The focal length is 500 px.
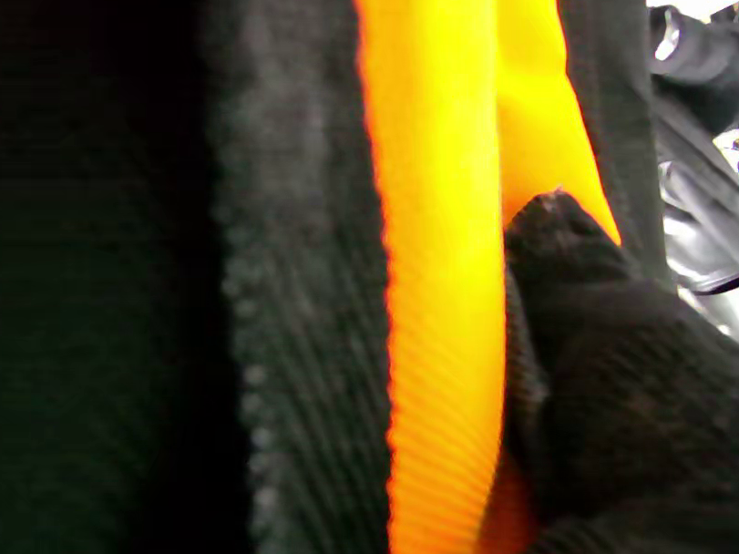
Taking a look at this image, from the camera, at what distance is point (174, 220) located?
6.7cm

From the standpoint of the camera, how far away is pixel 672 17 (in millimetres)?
216

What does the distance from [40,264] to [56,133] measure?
18 mm

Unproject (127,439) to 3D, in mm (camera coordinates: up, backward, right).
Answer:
(-21, -63, -32)

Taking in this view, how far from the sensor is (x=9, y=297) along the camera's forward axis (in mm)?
62

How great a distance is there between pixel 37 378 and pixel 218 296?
2.5 cm

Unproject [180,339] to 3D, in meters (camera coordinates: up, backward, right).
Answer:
(-0.009, -0.066, -0.026)

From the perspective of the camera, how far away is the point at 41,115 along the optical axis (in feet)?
0.22

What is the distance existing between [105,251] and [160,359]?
1.7cm

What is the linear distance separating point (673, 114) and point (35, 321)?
267 mm

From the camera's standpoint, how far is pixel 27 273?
0.207 ft

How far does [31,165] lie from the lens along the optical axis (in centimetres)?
6.5

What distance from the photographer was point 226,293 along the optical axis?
6.6cm

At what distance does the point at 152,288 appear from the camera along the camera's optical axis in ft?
0.22
